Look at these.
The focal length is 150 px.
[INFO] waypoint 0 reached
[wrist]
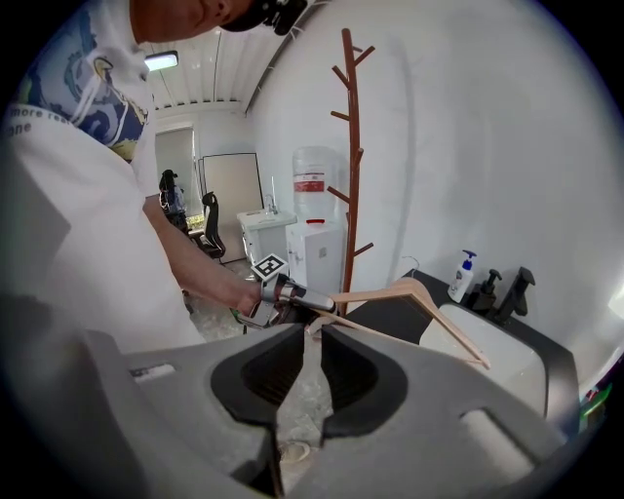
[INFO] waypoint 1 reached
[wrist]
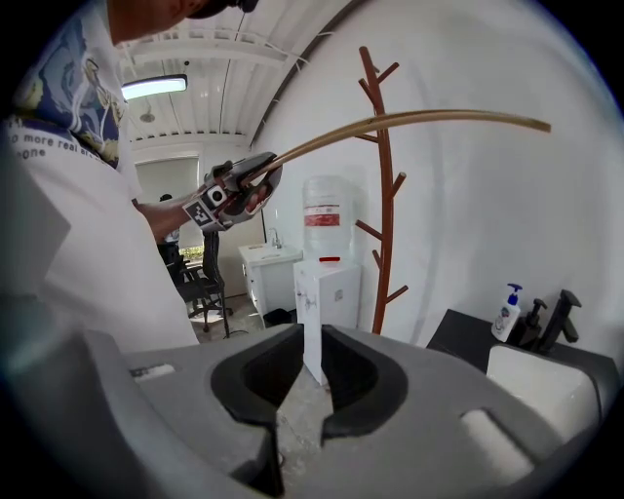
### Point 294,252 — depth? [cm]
The camera sees point 294,252 at a depth of 139.4cm.

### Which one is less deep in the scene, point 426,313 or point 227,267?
Between point 426,313 and point 227,267, the lens is nearest to point 426,313.

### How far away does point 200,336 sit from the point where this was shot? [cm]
Point 200,336 is at a depth of 118.7cm.

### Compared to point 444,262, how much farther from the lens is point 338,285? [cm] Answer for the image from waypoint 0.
Subtracting the depth of point 444,262 from that of point 338,285 gives 62.0cm.

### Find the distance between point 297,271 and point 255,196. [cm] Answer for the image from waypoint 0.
The segment joining point 297,271 and point 255,196 has a length of 197.8cm.

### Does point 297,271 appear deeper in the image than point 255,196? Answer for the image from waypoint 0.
no

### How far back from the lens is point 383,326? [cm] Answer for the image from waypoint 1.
Looking through the camera, point 383,326 is about 70.4cm away.

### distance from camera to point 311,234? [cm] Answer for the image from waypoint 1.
Judging by eye, point 311,234 is 74.3cm from the camera.

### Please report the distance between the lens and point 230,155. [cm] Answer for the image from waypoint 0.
Point 230,155 has a depth from the camera of 201.4cm.

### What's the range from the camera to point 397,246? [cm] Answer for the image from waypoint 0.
The image puts point 397,246 at a depth of 63.2cm.

